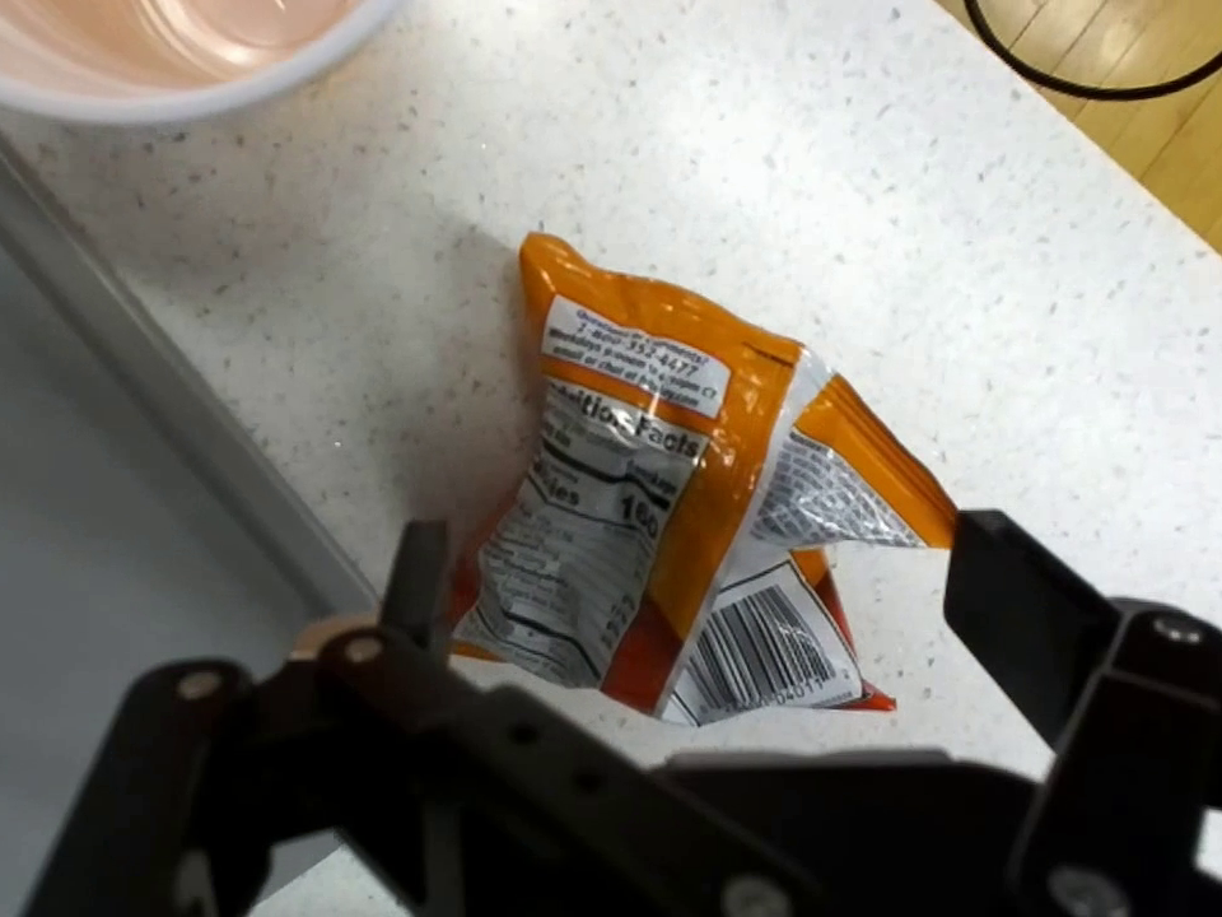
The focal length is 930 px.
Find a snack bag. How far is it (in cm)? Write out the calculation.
Location: (644, 583)
Opposite edges: (635, 707), (757, 327)
Span in the image = sqrt((757 - 635)^2 + (707 - 327)^2) = 399 px
True span ≈ 9.0 cm
Distance from the camera = focal length * true span / span in the image = 930 * 9.0 / 399 = 21.0 cm
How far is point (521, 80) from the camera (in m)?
0.225
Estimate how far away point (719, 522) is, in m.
0.190
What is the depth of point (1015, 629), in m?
0.141
